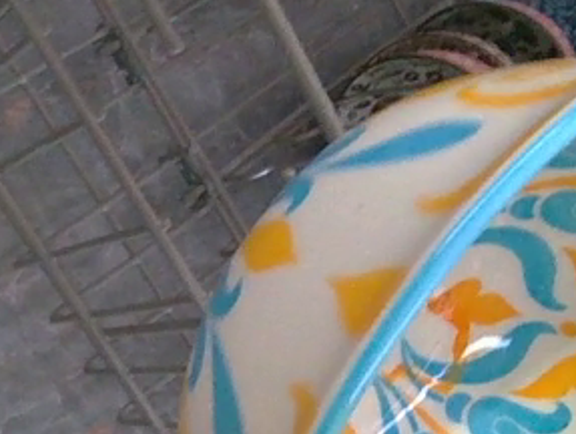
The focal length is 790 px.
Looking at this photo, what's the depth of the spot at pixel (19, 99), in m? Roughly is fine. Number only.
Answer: 0.40
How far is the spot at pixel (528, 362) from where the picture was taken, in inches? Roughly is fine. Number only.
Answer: 6
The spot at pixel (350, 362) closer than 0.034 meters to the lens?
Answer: No.
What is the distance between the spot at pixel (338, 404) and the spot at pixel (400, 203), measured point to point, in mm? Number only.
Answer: 22
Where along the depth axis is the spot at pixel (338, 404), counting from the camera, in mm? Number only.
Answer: 70
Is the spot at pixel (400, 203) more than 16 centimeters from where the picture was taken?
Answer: No.
